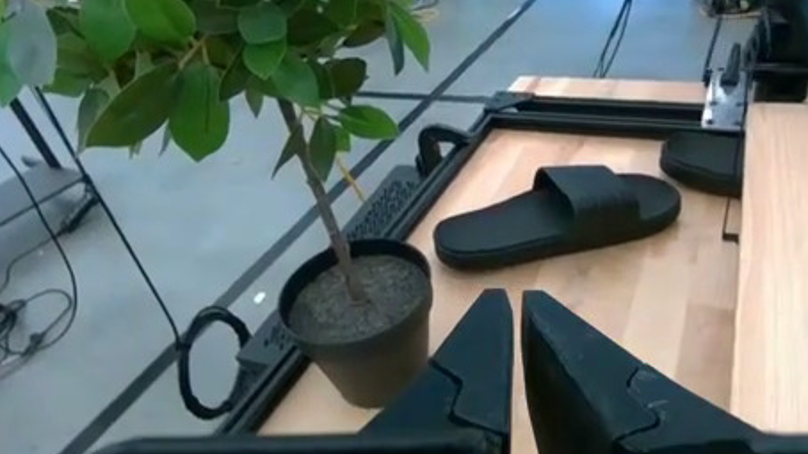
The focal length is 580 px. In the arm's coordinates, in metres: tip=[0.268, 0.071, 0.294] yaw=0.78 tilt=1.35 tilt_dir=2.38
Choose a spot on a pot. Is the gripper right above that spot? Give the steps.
Pot: pixel (371, 362)
Spot straight below the gripper: below the picture
Gap right in the picture ≈ -0.106 m
Gap up in the picture ≈ 0.211 m
Picture right, in the arm's axes = (cos(yaw), sin(yaw)) = (cos(0.78), sin(0.78)) = (0.711, 0.703)
Picture up, in the arm's axes = (-sin(yaw), cos(yaw)) = (-0.703, 0.711)
Move = gap right × picture right + gap up × picture up = -0.106 × (0.711, 0.703) + 0.211 × (-0.703, 0.711) = (-0.224, 0.076) m
New position = tip + move = (0.268, 0.071) + (-0.224, 0.076) = (0.044, 0.147) m
Distance to move = √((-0.224)² + 0.076²) = 0.237 m
Lined up (within 0.02 m)? 0.237 ≥ 0.02, so no
